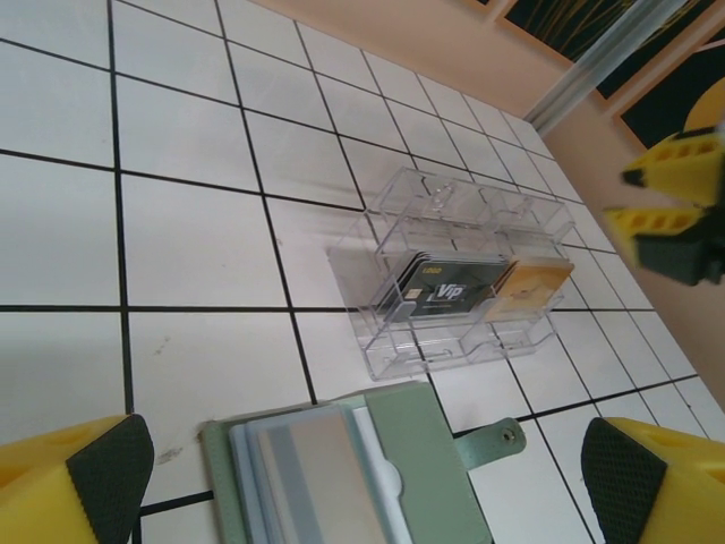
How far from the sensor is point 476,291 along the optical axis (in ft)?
1.078

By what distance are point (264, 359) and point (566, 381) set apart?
0.301 m

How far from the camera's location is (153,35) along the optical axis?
37.5cm

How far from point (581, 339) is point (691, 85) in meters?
0.489

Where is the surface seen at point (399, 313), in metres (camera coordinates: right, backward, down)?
(0.025, -0.286, 0.025)

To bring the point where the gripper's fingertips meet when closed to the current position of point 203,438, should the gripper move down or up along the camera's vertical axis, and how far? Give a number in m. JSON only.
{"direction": "down", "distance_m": 0.046}

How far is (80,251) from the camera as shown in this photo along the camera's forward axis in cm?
24.0

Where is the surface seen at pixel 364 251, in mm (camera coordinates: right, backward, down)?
(3, -367, -19)

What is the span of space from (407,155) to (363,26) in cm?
22.6

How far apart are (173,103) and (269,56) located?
15.7 centimetres

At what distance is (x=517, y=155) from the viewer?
68.8 centimetres

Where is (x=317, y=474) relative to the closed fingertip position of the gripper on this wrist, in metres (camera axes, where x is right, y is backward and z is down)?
(-0.024, -0.138, 0.069)

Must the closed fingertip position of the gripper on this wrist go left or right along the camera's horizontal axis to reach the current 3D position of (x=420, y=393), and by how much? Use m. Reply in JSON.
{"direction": "right", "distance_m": 0.040}

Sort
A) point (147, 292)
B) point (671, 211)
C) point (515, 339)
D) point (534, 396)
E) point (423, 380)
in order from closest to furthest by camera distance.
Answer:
point (147, 292), point (671, 211), point (423, 380), point (534, 396), point (515, 339)

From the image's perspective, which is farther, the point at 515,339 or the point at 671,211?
the point at 515,339

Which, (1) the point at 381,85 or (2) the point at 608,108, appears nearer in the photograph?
(1) the point at 381,85

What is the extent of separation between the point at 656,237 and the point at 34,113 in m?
0.386

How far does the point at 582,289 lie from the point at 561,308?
0.081m

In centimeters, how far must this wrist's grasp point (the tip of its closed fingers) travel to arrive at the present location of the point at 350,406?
18.1

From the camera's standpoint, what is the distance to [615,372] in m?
0.481

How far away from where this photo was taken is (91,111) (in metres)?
0.296

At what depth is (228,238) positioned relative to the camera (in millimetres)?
299

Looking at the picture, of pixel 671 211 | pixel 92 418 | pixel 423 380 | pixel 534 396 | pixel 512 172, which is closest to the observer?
pixel 92 418

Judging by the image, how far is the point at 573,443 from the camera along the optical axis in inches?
14.73

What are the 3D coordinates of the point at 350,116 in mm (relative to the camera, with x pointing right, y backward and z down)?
(-10, -478, -169)

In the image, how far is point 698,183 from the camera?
0.284m
